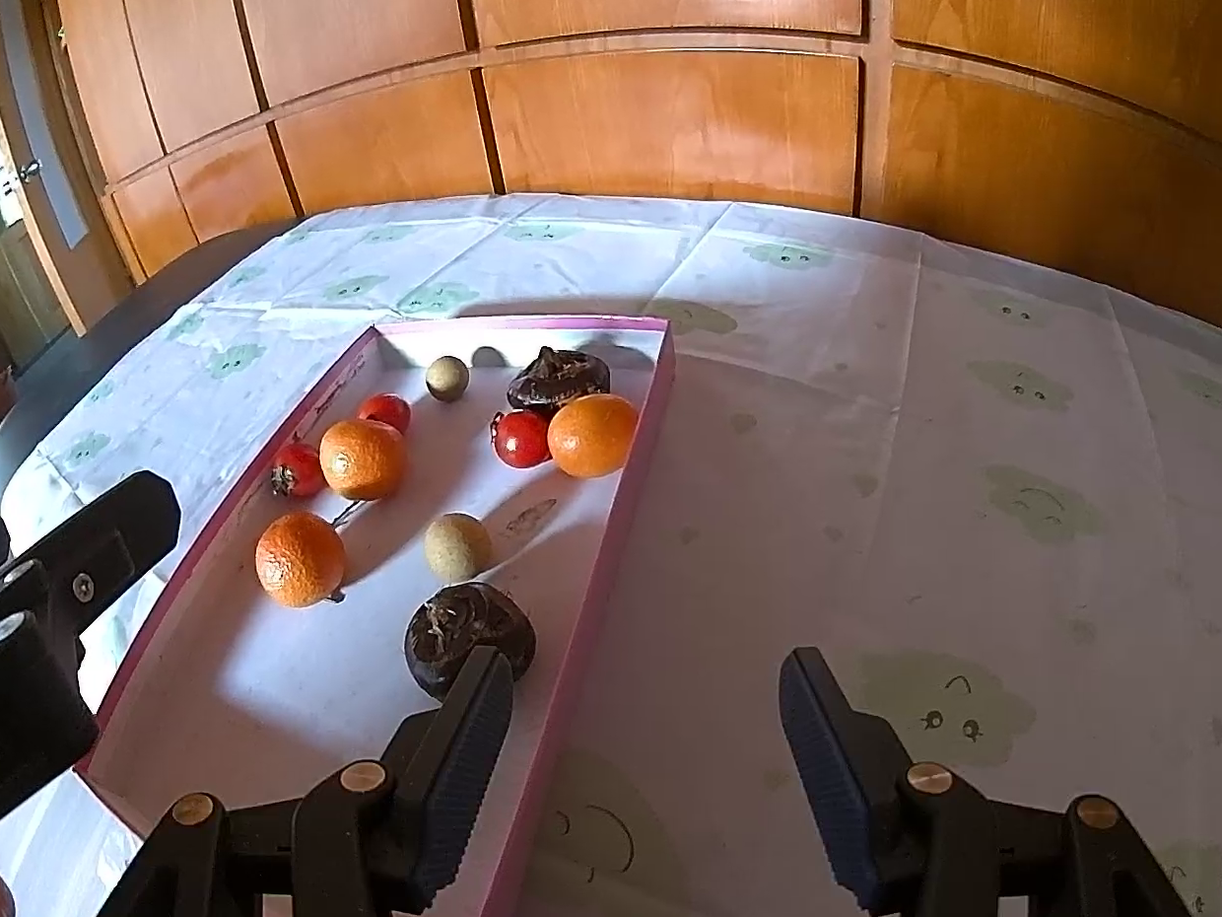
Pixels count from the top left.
Who's closer to the camera, the rough round fruit at 359,456 or the tray?
A) the rough round fruit B) the tray
B
Confirm or deny: the orange at 594,429 is wider than 20 mm.
A) Yes B) No
A
How far is the orange at 594,429 from me, looking through this camera?
A) 366 mm B) 242 mm
B
Depth estimate for the tomato at 517,434, please.
A) 408 mm B) 256 mm C) 1038 mm D) 651 mm
B
